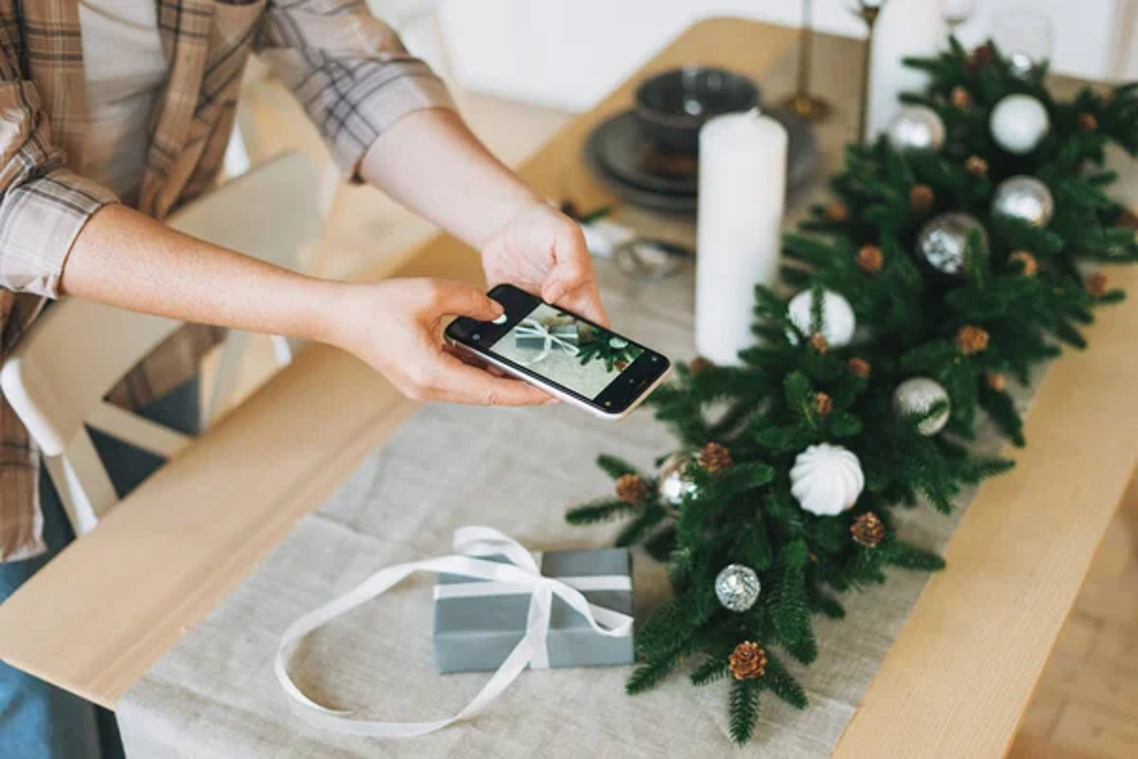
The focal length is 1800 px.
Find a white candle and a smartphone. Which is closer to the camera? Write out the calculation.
White candle: pixel (736, 226), depth ≈ 149.3 cm
Smartphone: pixel (562, 353), depth ≈ 132.0 cm
Depths: 132.0 < 149.3
Closer to the camera: smartphone
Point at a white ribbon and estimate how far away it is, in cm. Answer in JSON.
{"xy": [459, 566], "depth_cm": 131.0}
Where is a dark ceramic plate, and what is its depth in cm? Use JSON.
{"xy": [676, 171], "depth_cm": 177.7}
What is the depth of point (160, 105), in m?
1.517
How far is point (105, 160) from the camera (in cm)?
151.3
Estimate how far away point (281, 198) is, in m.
1.638
